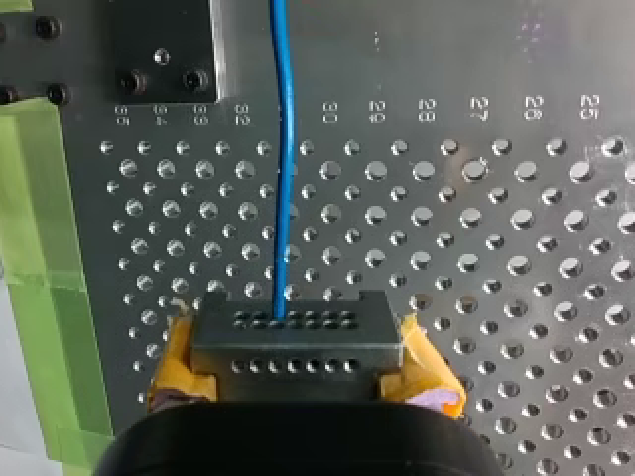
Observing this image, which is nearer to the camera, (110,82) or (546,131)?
(546,131)

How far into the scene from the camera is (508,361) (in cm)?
27.3

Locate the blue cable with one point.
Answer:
(284, 157)

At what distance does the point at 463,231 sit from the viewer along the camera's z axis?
260mm

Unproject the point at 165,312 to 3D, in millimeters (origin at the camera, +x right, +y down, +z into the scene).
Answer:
(-79, 39, 307)

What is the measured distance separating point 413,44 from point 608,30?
0.069 m

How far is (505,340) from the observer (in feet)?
0.887

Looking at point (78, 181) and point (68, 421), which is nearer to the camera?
point (78, 181)

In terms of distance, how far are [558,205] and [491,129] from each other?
4.1 centimetres

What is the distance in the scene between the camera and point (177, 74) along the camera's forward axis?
0.261 metres

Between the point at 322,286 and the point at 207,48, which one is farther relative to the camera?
the point at 322,286

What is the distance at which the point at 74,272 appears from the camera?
31.2 centimetres

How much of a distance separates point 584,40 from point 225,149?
0.150 meters

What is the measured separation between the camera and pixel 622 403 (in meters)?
0.268

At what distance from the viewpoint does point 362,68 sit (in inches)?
9.78

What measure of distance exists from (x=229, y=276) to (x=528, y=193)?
14.1 centimetres

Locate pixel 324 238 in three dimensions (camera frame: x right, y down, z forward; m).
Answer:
(0.003, 0.000, 0.275)

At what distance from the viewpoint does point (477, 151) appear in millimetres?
249
